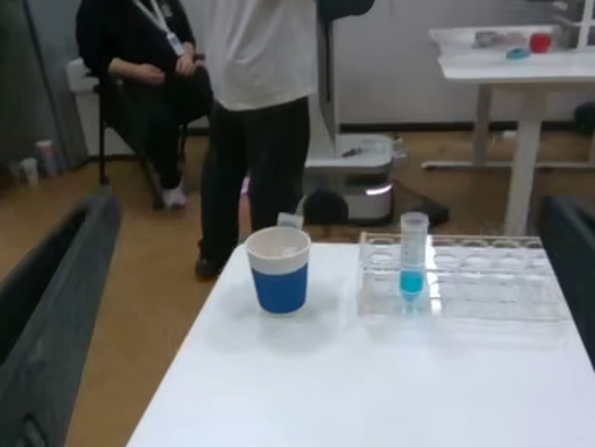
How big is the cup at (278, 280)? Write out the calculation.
Actual span ~ 10.6 cm
Endpoints: (278, 227), (278, 314)
Span in pixels = 314 - 227 = 87 px
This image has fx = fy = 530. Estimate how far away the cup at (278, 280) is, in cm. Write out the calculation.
Depth = focal length * actual span / span in pixels = 530 * 10.6 / 87 = 64.6 cm
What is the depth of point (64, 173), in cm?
327.9
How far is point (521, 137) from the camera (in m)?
1.833
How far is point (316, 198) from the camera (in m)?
2.330
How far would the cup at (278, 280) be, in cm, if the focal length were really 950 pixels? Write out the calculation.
Depth = focal length * actual span / span in pixels = 950 * 10.6 / 87 = 115.7 cm
